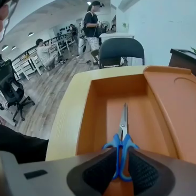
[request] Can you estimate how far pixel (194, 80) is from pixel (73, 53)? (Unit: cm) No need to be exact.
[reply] 434 cm
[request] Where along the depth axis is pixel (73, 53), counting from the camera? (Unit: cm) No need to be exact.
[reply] 370 cm
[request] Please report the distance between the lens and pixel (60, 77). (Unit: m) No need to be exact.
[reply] 2.18 m
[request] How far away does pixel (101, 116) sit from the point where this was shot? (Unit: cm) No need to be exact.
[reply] 18 cm
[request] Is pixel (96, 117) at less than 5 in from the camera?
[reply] no
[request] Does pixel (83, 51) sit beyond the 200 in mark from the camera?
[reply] no
